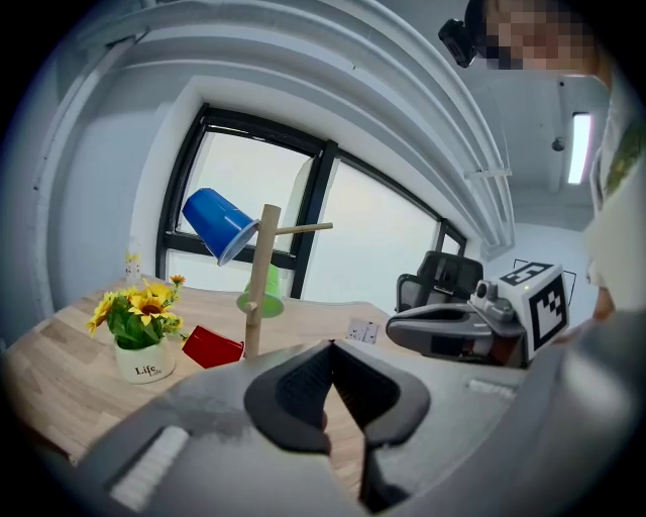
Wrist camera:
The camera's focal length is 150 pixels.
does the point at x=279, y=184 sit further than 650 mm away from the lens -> yes
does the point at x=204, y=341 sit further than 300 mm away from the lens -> no
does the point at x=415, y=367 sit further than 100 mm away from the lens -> no
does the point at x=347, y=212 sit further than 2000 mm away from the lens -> no
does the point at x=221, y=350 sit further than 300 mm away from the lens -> no
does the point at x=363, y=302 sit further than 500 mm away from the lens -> yes
